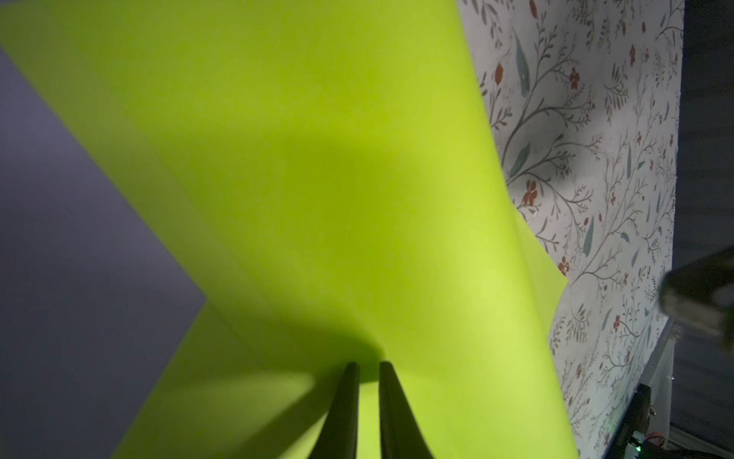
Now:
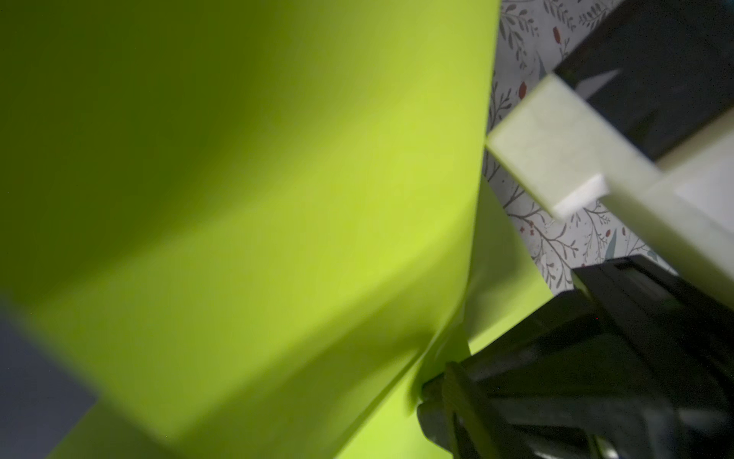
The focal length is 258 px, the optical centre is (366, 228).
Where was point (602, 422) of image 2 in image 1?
out of view
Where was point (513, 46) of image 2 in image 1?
[488, 21]
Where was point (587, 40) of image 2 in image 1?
moved
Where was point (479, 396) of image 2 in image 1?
moved
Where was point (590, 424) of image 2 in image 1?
out of view
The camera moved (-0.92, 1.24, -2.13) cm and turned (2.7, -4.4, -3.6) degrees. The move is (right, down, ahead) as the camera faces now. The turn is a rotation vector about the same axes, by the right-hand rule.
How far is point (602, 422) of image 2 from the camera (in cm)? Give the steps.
In image 1: out of view, so can't triangulate
Estimated depth: about 6.7 cm
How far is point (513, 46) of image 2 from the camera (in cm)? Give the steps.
In image 1: (488, 21)
Lens distortion: small, but non-square pixels can throw off triangulation
Estimated depth: about 14.5 cm
